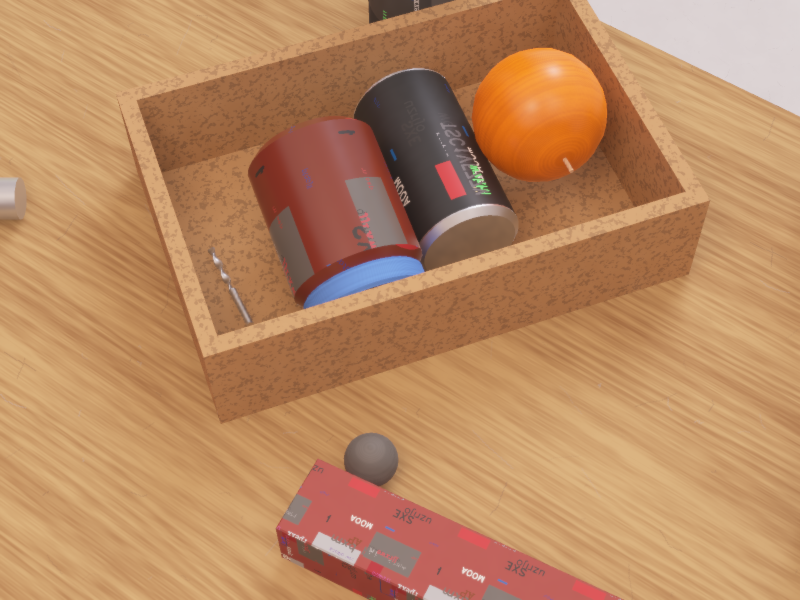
### how far away is the can at (437, 167) from the camera in this shot
Give it in millimetres. A rough figure will do. Number only.
811

### What distance separates the jar at (333, 210) from the camera? Give it in millimetres. A rough figure will do. Number only.
766

### Is the camera closer to pixel (419, 580) than to pixel (185, 201)? (yes/no)
yes

### dist the ball at (371, 458) to the can at (437, 167)? Give it in millimetres. A rough figure will do. Number only.
179

### how far between pixel (335, 380) and the jar at (333, 210)
Give it in millimetres. A rough figure will do. Number only.
103

### What's the length of the vector from pixel (173, 331) to pixel (319, 297)? Give it in millimetres. A rough figure will do. Number only.
115

### Roughly how far is pixel (47, 442) from pixel (185, 201) in the actual scene? Give it in millimetres. A rough figure will do. Number only.
183

